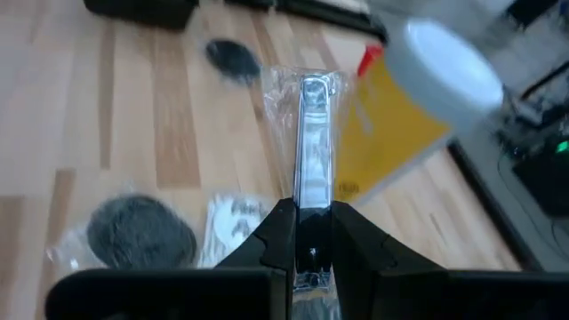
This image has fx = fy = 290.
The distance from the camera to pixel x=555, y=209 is 232.4 cm.
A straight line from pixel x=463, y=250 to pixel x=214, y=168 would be 39.0 cm long.
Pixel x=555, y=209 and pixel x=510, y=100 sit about 142.3 cm from each other.
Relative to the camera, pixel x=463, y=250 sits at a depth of 43.7 cm.
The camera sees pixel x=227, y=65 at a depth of 44.1 cm.
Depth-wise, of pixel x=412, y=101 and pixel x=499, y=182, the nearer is pixel x=412, y=101.
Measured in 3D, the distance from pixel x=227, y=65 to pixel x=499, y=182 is 264.8 cm.
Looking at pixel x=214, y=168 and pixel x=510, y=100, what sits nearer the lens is pixel x=214, y=168.
